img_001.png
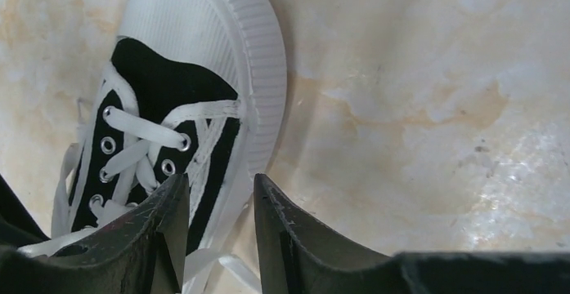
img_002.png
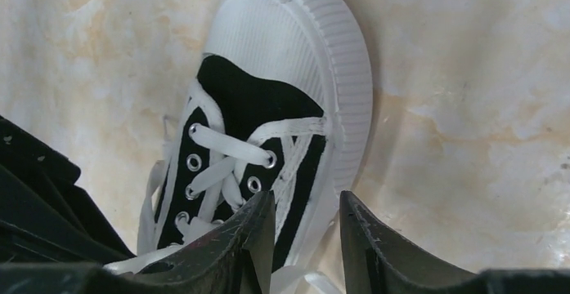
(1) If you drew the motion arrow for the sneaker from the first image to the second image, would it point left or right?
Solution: right
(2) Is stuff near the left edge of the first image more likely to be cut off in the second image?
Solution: no
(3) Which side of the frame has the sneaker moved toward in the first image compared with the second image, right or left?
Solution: left
